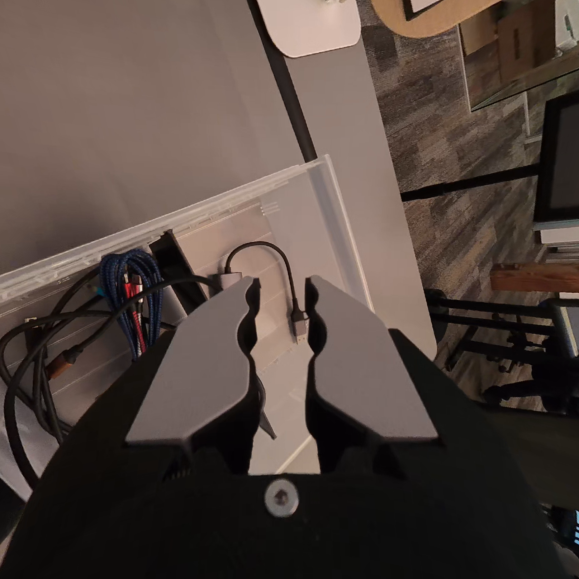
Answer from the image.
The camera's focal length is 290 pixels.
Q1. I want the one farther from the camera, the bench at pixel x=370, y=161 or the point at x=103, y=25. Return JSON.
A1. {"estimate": "bench at pixel x=370, y=161"}

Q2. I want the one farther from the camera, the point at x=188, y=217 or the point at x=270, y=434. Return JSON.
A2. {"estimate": "point at x=270, y=434"}

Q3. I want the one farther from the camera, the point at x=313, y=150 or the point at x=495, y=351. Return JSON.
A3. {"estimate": "point at x=495, y=351"}

